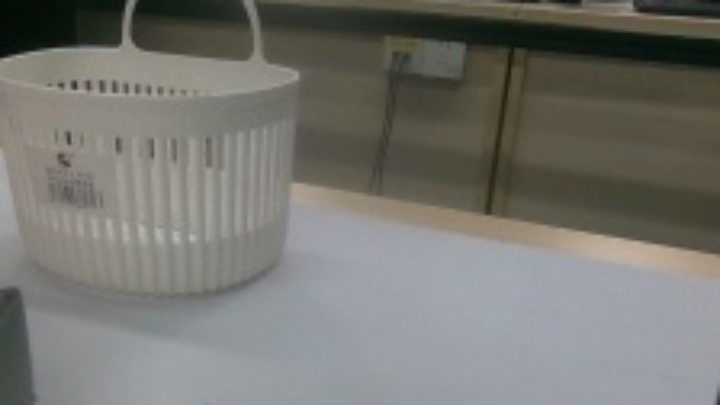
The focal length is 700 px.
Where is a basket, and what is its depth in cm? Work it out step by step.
Position in the image: (149, 175)
Edge pixels: (8, 160), (297, 101)
Apparent size = √((297 - 8)² + (160 - 101)²) = 295 px
Real size ≈ 14.3 cm
Distance = focal length × real size / apparent size = 700 × 14.3 / 295 = 33.9 cm
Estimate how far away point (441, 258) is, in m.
0.396
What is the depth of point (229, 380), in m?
0.282
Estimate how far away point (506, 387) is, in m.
0.283
